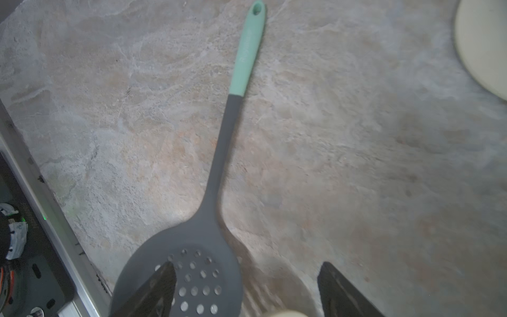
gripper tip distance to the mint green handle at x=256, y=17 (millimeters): 229
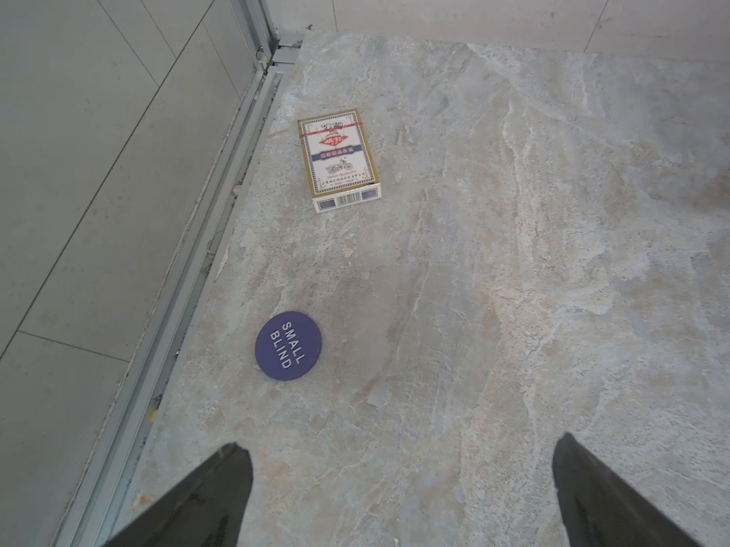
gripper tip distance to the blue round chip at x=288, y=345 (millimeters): 162
